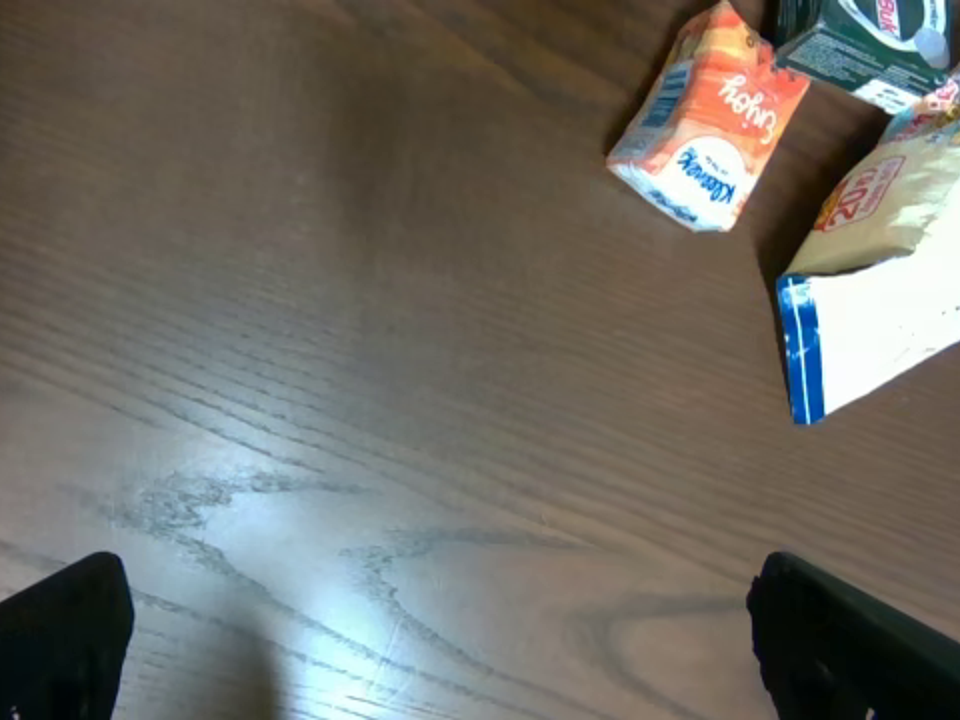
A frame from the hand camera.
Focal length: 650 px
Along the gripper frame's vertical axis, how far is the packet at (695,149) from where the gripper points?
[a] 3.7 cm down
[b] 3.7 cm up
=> [b]
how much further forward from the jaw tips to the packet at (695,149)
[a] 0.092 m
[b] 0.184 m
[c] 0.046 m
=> [b]
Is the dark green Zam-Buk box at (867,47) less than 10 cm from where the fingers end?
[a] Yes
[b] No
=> [b]
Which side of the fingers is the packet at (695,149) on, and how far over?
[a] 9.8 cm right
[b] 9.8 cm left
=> [a]
